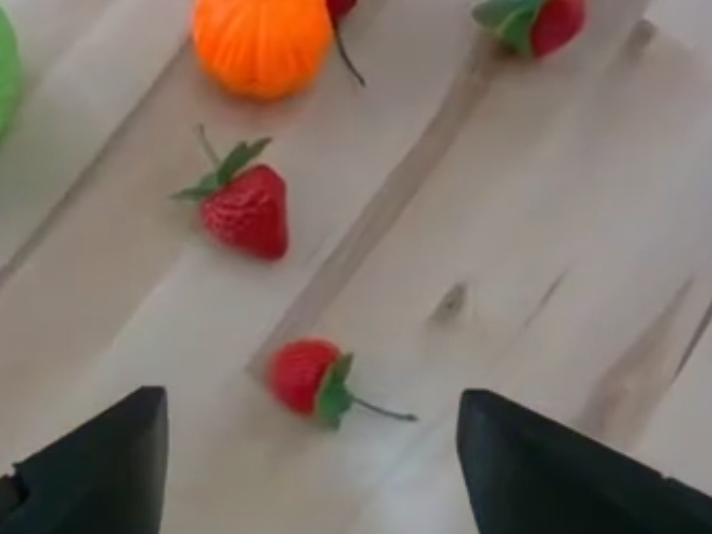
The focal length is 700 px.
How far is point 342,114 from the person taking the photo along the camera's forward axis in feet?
0.93

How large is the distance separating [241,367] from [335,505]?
0.193ft

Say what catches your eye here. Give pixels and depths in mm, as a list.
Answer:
- small red berry [307,376]: 236 mm

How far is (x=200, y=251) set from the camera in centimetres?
25.7

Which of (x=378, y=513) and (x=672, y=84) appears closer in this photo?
(x=378, y=513)

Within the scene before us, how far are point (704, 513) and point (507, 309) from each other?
20.4 cm

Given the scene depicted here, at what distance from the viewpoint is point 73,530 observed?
61 mm

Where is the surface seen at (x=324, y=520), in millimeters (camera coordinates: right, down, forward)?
(-11, 89, 241)

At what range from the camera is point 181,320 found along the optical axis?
0.25 metres

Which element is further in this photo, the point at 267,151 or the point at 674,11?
the point at 674,11

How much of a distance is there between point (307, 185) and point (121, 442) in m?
0.20

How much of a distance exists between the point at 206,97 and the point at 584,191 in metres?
0.15

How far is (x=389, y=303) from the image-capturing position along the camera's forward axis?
26.5 centimetres

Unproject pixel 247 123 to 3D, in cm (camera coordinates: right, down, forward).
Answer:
(-4.4, -5.7, 27.3)

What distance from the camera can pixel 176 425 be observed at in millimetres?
239

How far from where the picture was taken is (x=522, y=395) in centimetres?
26.6

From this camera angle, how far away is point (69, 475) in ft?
0.23

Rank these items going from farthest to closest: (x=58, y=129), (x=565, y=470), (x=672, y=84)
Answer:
(x=672, y=84) > (x=58, y=129) > (x=565, y=470)
